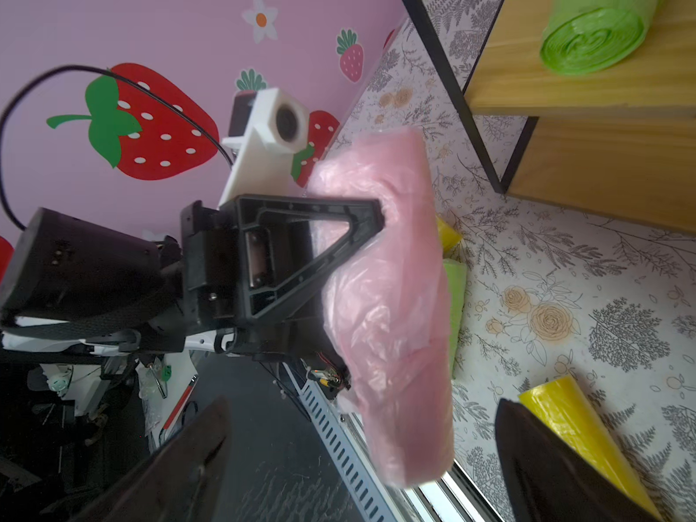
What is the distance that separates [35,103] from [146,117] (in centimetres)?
12.6

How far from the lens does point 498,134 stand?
40.5 cm

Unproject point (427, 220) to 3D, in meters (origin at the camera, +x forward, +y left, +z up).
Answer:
(0.123, -0.034, 0.016)

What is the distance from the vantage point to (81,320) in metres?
0.182

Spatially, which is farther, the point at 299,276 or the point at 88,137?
the point at 88,137

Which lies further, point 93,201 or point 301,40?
point 301,40

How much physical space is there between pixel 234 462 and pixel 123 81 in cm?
62.3

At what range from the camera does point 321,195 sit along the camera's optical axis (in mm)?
137

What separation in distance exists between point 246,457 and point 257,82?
25.24 inches

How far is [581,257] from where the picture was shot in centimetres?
30.9

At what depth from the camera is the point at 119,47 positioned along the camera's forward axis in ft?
1.439

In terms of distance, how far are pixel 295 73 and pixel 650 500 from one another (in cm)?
72.1

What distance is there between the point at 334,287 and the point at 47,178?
0.575 m

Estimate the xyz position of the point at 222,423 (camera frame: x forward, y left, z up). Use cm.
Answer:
(9.8, 4.0, -4.9)

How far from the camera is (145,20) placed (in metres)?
0.439

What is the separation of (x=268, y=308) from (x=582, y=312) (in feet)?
1.057

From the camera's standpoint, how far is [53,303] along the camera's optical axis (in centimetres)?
16.6

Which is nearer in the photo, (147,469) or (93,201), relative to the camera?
(147,469)

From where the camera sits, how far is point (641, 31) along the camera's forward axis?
156mm

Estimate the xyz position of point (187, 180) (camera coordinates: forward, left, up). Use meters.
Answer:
(0.577, 0.306, 0.144)

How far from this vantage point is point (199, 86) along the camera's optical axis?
51.3 cm

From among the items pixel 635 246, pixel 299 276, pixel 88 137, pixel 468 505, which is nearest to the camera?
pixel 299 276

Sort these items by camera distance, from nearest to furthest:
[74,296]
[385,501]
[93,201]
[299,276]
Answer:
[299,276] < [74,296] < [385,501] < [93,201]
